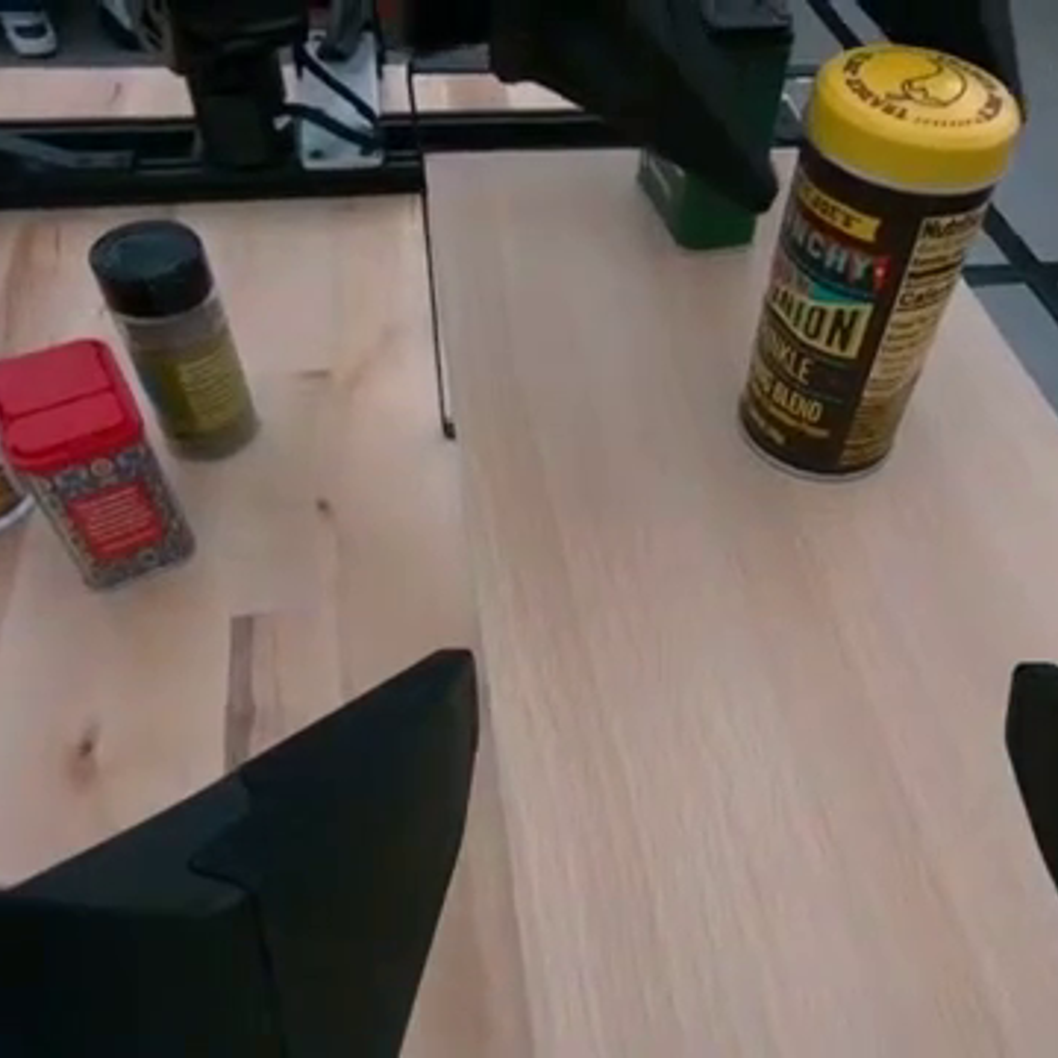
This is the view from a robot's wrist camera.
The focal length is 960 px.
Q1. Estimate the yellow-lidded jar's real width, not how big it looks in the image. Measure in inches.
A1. 1.8 inches

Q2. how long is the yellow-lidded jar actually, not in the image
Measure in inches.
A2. 4.5 inches

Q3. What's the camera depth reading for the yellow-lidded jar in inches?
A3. 8.2 inches

